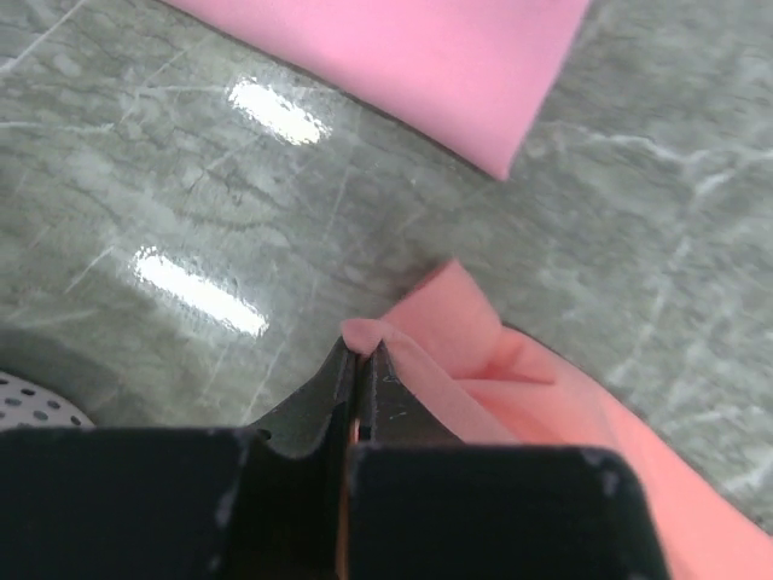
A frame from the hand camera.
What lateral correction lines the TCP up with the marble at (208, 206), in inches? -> Left 2.8 inches
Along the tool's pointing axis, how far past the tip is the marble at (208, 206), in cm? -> 7.7 centimetres
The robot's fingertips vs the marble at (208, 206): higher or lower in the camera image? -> Lower
